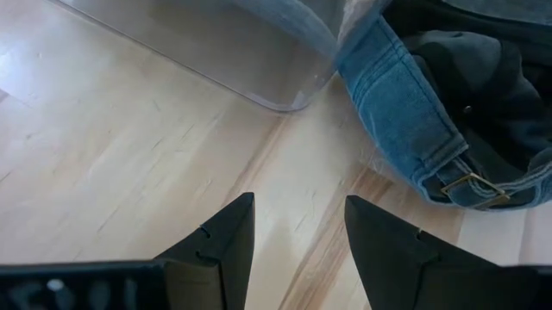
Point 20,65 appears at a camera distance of 7 inches.
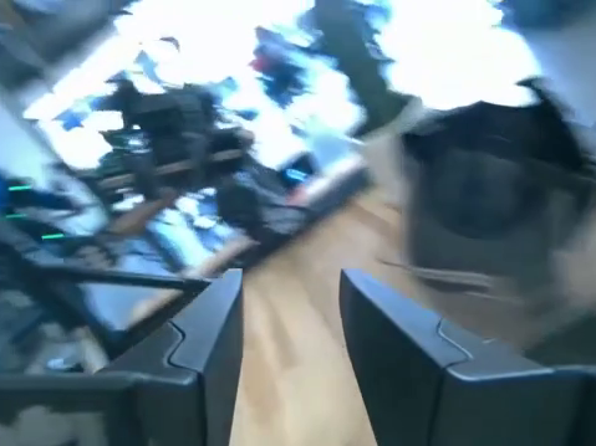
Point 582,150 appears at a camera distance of 17 inches.
